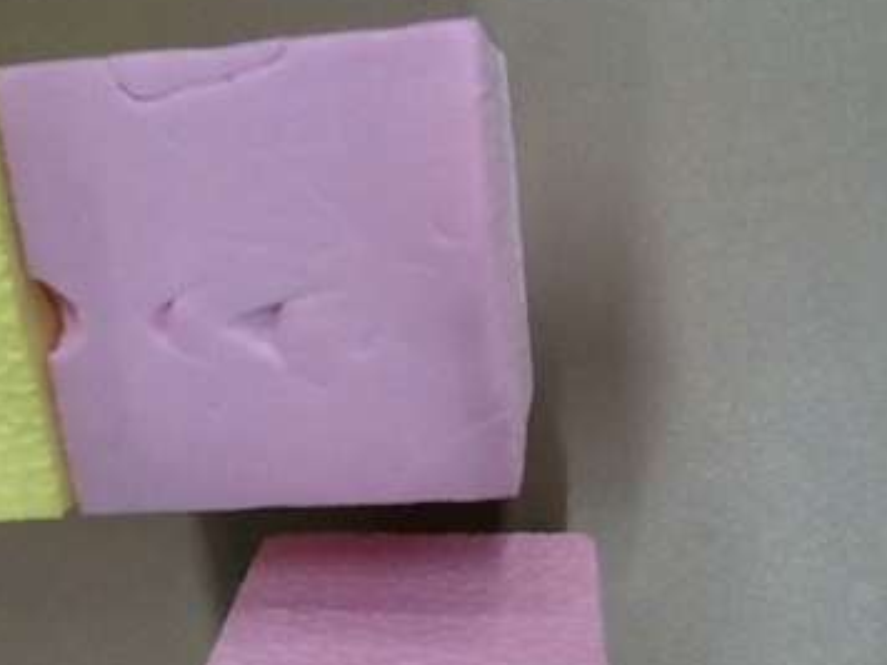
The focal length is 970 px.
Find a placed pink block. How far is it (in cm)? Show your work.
Position in the image: (271, 228)
Edge pixels: (245, 45), (293, 502)
Span in the image = sqrt((293 - 245)**2 + (502 - 45)**2) = 460 px
Real span ~ 5.8 cm
Distance from the camera = focal length * real span / span in the image = 970 * 5.8 / 460 = 12.2 cm
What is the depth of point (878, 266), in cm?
16.9
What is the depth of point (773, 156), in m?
0.166
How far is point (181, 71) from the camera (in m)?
0.117
